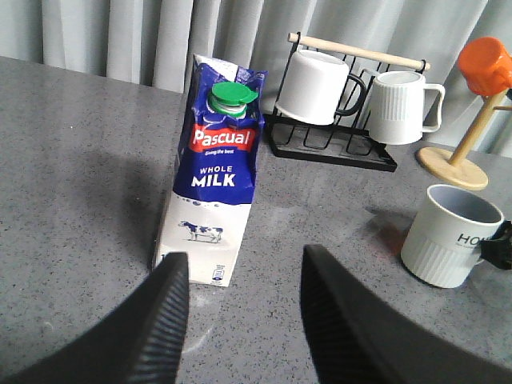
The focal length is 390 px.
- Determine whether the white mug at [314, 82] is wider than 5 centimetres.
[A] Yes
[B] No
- [A] Yes
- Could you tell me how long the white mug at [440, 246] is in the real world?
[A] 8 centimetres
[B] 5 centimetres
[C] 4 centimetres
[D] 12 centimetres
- [D] 12 centimetres
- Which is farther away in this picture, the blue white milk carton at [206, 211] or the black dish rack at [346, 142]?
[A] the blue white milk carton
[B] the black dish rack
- [B] the black dish rack
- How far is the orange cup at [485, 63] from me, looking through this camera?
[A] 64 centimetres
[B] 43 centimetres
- [A] 64 centimetres
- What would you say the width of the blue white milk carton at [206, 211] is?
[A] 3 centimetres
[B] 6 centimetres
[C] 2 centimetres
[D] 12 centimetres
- [B] 6 centimetres
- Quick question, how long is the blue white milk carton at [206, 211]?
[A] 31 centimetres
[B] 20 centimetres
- [B] 20 centimetres
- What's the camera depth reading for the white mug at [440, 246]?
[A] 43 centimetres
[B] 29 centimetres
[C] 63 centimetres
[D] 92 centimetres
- [A] 43 centimetres
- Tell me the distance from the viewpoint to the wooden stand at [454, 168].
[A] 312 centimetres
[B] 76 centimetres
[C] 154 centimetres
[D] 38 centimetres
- [B] 76 centimetres
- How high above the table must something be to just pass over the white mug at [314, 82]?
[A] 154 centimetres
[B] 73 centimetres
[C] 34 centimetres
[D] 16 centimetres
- [D] 16 centimetres
